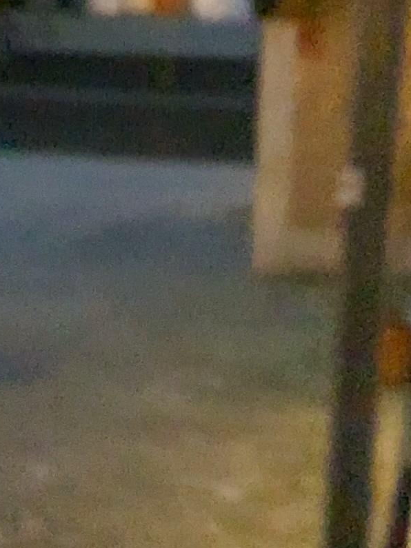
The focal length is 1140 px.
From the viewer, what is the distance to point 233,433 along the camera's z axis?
474 cm

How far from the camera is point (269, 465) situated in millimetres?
4338

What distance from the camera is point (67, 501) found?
13.2 ft

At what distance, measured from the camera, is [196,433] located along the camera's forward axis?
476 centimetres
